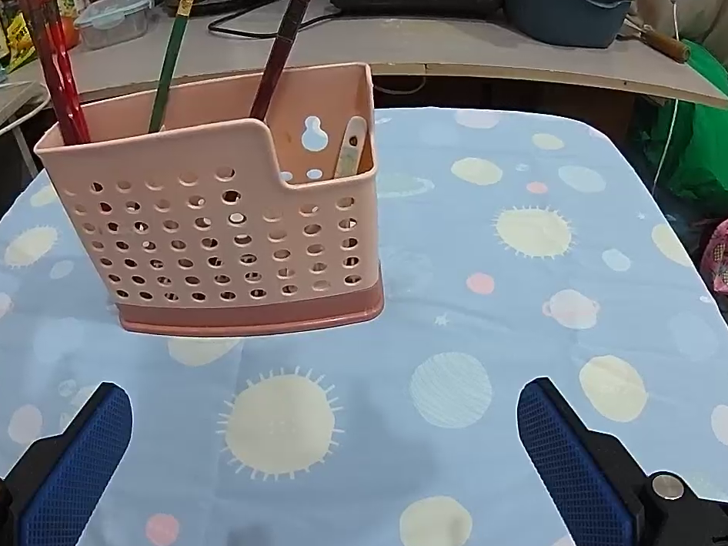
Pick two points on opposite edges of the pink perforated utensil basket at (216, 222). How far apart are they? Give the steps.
True size ≈ 15.9 cm
Opposite edges: (199, 80), (227, 335)
Apparent size = √((227 - 199)² + (335 - 80)²) = 257 px
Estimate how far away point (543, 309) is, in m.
0.29
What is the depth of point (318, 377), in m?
0.27
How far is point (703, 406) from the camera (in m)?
0.22
